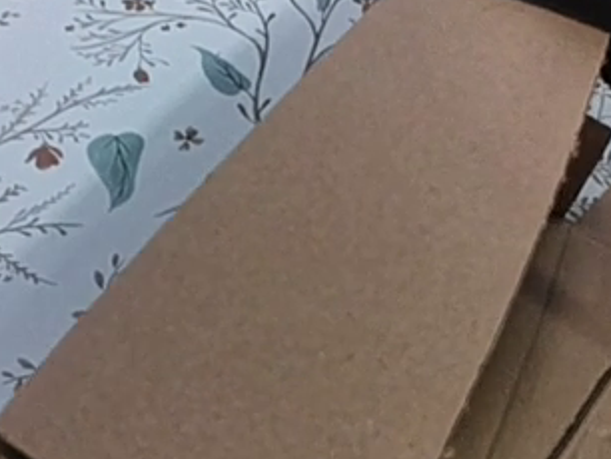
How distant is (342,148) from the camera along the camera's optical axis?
0.11m

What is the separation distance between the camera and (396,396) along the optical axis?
79 mm

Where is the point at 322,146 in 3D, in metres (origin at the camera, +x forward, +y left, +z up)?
(0.107, -0.003, 0.013)

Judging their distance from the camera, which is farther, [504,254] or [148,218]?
[148,218]

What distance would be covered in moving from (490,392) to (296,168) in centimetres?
11.6

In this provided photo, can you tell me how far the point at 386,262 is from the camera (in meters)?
0.09

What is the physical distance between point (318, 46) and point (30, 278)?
0.501 ft

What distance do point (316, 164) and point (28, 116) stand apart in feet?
0.53

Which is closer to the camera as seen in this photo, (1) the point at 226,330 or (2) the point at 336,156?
(1) the point at 226,330

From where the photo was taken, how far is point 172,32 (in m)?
0.27

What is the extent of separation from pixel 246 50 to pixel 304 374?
0.21m

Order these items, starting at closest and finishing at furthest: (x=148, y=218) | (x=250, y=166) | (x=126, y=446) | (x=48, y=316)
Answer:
1. (x=126, y=446)
2. (x=250, y=166)
3. (x=48, y=316)
4. (x=148, y=218)

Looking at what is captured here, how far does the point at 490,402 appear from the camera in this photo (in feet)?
0.61

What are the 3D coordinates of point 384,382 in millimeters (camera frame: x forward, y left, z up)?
(80, -9, -18)

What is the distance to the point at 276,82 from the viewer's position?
10.11 inches

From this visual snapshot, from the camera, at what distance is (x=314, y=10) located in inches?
11.50

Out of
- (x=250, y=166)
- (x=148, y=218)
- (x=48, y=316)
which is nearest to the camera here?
(x=250, y=166)

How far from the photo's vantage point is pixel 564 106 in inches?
4.53

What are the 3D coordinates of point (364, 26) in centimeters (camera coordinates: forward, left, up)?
(13.1, -1.2, 4.0)

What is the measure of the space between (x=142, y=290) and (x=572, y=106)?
0.08 m

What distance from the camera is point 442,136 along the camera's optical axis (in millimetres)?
109

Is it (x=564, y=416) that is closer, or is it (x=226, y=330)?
(x=226, y=330)

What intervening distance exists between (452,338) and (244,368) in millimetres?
26
